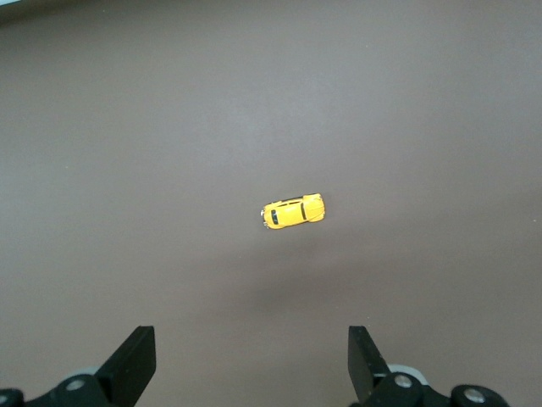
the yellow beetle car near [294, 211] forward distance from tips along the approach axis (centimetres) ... 39
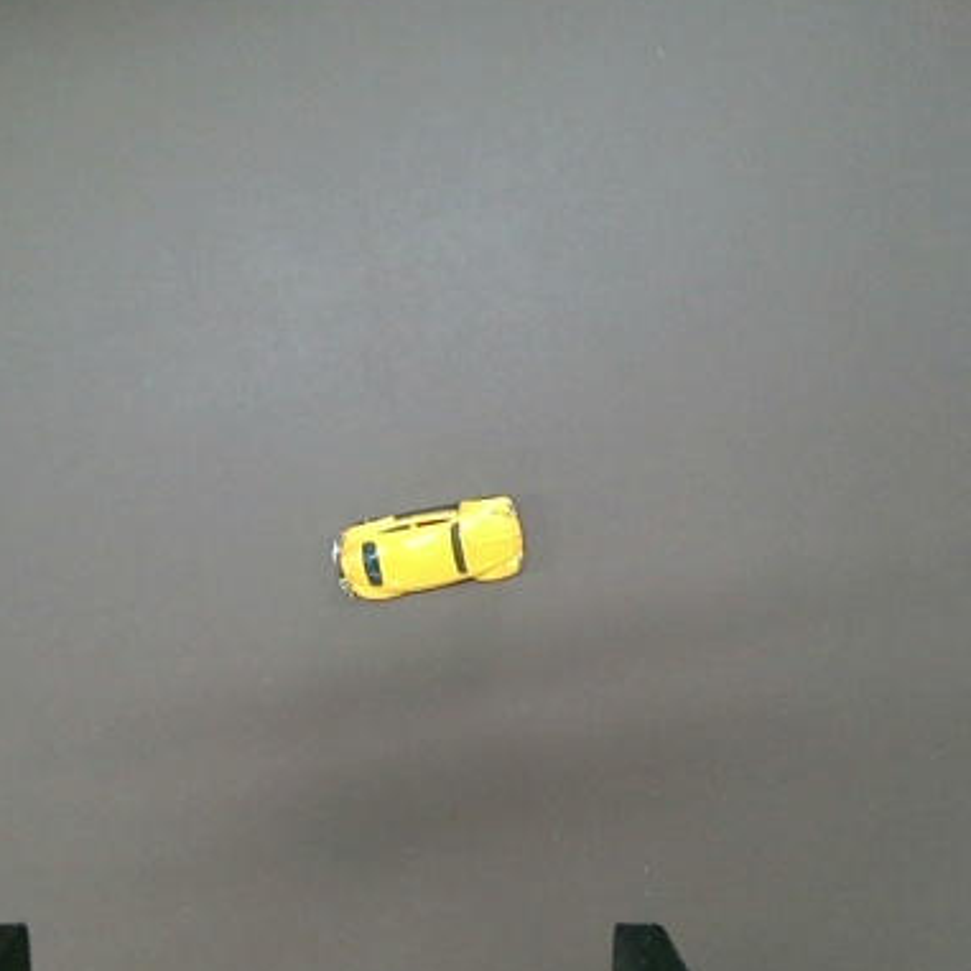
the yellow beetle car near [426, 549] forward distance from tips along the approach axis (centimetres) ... 39
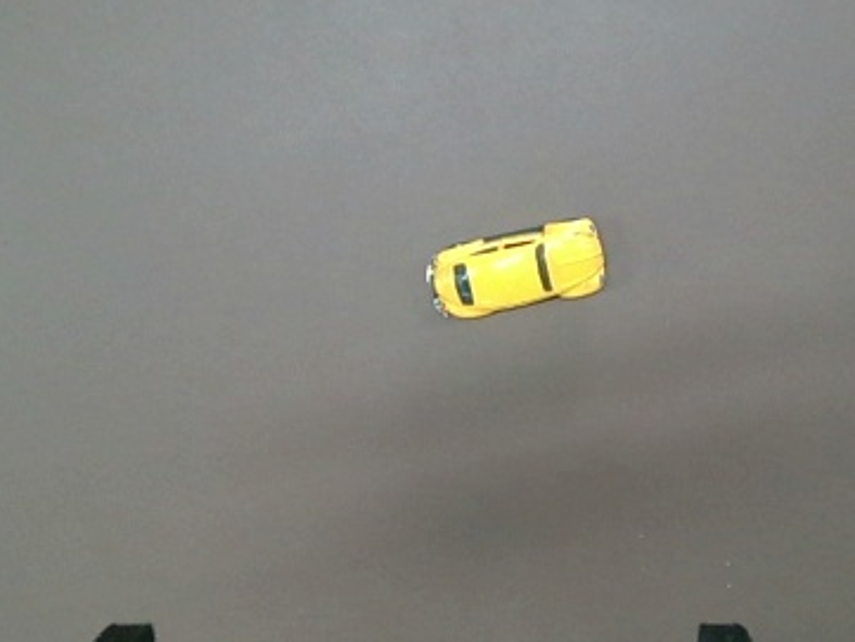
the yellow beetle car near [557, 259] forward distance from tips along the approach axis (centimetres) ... 39
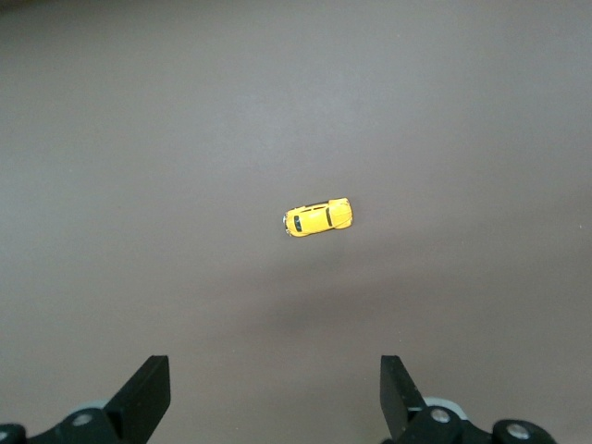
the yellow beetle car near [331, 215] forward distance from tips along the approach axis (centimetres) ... 40
